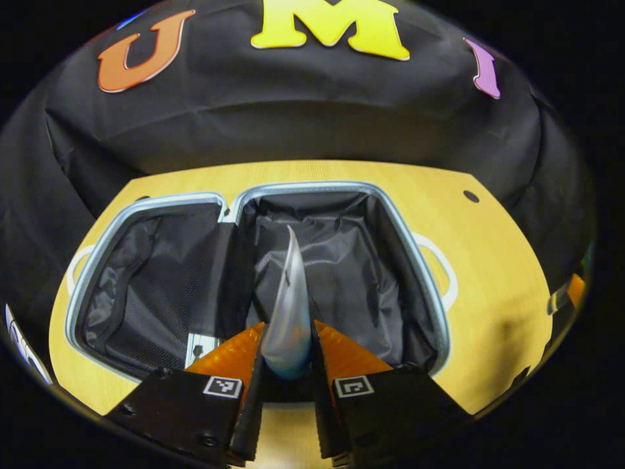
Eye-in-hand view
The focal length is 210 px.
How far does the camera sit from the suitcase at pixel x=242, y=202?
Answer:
Approximately 10.6 in.
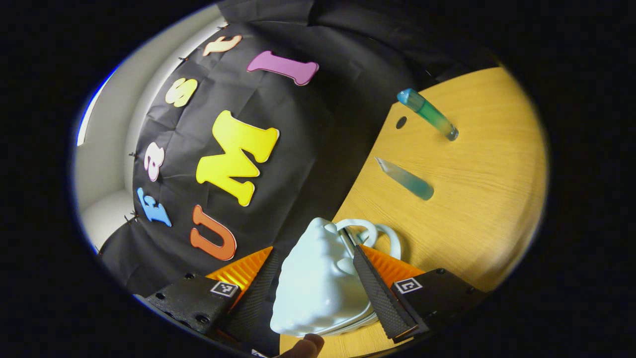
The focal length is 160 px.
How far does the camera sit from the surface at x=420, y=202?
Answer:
Approximately 10.5 in.
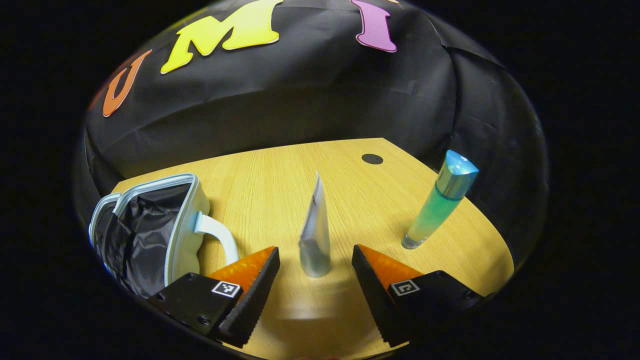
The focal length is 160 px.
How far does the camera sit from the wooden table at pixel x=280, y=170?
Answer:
Approximately 12.8 in.
